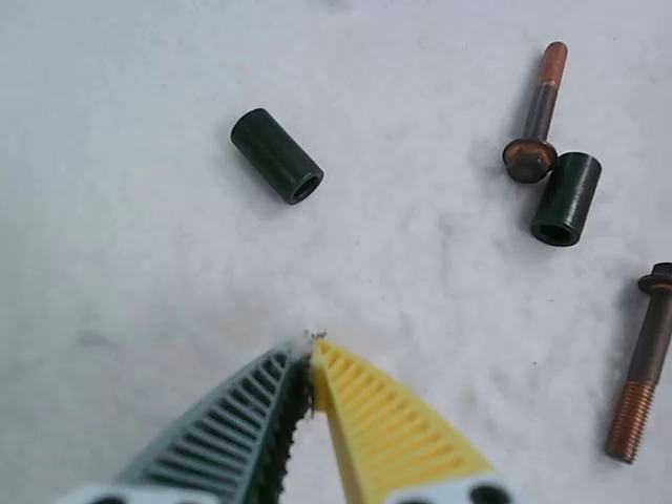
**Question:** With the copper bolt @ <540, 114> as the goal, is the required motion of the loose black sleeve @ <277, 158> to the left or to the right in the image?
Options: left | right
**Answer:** right

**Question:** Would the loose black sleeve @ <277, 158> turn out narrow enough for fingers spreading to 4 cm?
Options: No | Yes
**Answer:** Yes

